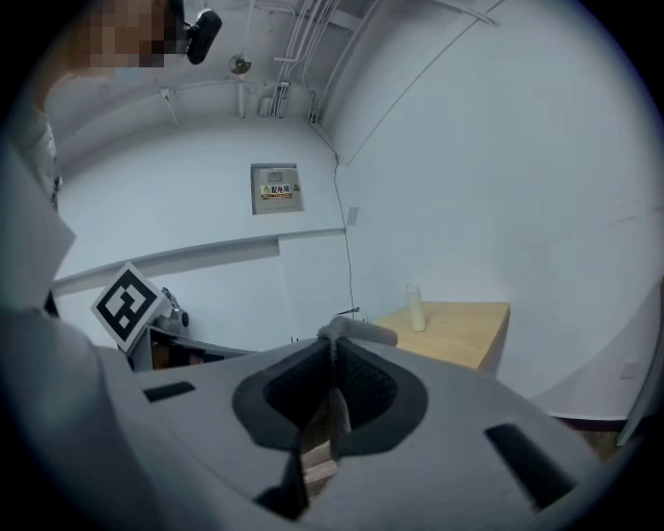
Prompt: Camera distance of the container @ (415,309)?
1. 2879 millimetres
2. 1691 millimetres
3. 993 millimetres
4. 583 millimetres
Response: 4. 583 millimetres

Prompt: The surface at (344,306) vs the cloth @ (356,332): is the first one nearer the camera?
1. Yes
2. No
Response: 2. No

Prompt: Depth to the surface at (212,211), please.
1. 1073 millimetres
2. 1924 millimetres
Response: 1. 1073 millimetres

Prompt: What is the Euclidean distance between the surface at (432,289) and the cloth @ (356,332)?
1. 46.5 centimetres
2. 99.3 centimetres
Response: 2. 99.3 centimetres

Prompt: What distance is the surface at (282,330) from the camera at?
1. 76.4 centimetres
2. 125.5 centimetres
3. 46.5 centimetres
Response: 2. 125.5 centimetres

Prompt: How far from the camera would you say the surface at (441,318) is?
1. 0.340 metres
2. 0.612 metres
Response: 2. 0.612 metres

